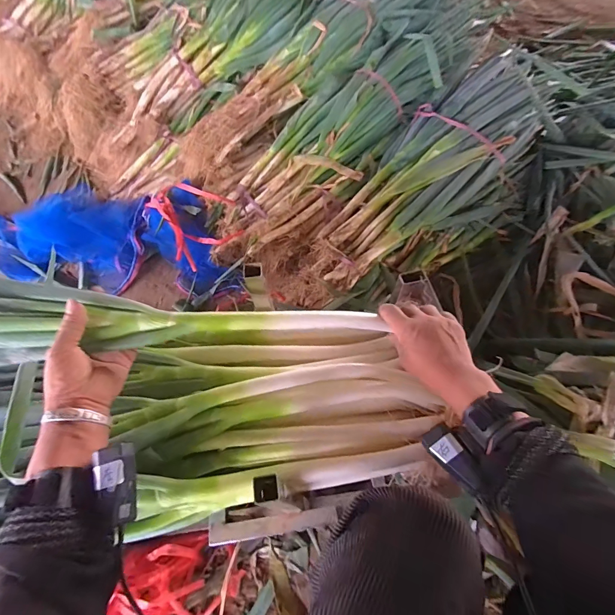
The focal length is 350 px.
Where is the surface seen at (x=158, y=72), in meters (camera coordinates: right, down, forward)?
(-0.469, -0.739, 1.107)

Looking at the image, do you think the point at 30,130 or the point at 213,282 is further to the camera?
the point at 30,130

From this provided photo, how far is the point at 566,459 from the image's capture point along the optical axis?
29.0 cm

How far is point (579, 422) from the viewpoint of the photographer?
2.252 feet

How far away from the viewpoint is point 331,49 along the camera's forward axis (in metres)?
1.03

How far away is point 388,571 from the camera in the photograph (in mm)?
338

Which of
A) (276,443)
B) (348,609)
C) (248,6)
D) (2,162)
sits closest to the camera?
(348,609)

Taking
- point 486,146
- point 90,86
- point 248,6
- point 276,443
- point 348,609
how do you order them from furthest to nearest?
point 90,86, point 248,6, point 486,146, point 276,443, point 348,609

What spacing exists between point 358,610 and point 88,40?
1821mm

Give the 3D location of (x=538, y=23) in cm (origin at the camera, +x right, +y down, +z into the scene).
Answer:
(118.3, -145.2, 180.4)

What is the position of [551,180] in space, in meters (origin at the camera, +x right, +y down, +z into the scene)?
(0.692, -0.358, 0.999)

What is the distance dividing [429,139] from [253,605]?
1.11 meters

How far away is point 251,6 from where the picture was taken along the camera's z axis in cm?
105.8

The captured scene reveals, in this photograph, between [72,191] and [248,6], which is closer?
[248,6]

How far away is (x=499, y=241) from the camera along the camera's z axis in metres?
1.01

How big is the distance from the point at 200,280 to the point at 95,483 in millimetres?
732

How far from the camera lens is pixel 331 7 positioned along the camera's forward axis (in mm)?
1065

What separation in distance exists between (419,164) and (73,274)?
3.431ft

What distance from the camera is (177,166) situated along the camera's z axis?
3.691 ft

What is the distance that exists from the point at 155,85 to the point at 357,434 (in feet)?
3.93

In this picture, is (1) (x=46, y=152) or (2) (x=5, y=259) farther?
(1) (x=46, y=152)

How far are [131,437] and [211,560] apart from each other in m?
0.42

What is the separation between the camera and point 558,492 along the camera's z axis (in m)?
0.28
